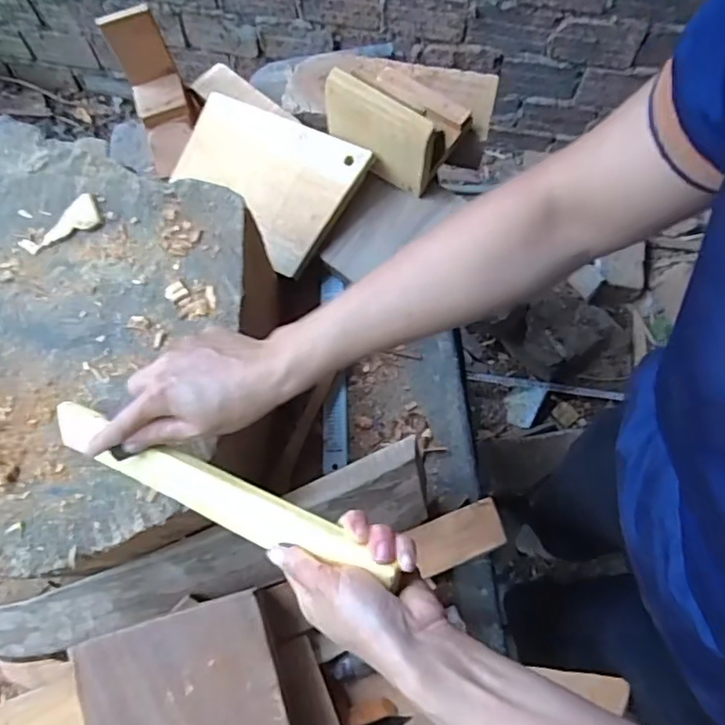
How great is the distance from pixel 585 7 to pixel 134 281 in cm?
109.6

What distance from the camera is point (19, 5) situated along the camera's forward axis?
4.592ft

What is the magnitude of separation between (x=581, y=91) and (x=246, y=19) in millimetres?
786

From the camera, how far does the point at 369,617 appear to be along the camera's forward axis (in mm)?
347

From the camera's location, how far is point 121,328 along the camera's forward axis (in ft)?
1.808

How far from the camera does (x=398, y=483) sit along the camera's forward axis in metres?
0.595

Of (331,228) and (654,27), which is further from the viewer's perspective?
(654,27)

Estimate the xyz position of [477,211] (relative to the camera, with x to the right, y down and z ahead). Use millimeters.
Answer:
(69, -91, 355)

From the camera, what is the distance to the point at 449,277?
365 millimetres

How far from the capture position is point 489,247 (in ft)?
1.159

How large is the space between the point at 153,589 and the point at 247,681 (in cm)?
14.7

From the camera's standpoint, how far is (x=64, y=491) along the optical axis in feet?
1.656

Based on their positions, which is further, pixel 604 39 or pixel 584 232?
pixel 604 39

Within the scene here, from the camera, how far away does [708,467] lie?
247 millimetres

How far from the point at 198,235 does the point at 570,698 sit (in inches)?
19.13

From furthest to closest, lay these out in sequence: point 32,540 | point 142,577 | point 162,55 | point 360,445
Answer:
point 162,55 → point 360,445 → point 142,577 → point 32,540

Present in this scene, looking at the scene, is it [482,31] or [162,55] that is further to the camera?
[482,31]

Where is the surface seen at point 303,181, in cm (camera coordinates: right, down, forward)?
(-7.4, -22.8, 74.6)

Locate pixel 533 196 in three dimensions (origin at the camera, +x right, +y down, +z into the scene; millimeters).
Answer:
(97, -95, 337)

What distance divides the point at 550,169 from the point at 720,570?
0.728ft

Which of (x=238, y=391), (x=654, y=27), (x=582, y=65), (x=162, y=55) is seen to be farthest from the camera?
(x=582, y=65)

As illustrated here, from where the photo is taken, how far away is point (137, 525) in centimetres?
49.4

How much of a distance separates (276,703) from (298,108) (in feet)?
2.311
